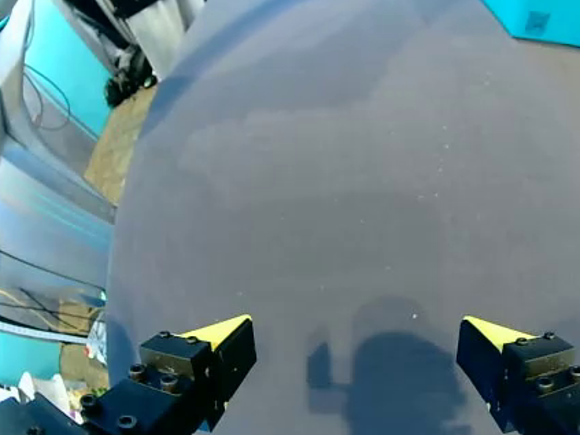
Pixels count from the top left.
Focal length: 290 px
distance camera the spot at pixel 545,176
=> Approximately 8.4 inches
How much more distant from the viewpoint is the spot at pixel 436,17 than the spot at pixel 273,236?
=> Approximately 2.2 inches
What's the camera's distance to the spot at pixel 362,115?
=> Approximately 12.2 inches
Let me know the depth of the spot at pixel 296,19.
=> Approximately 17.3 inches
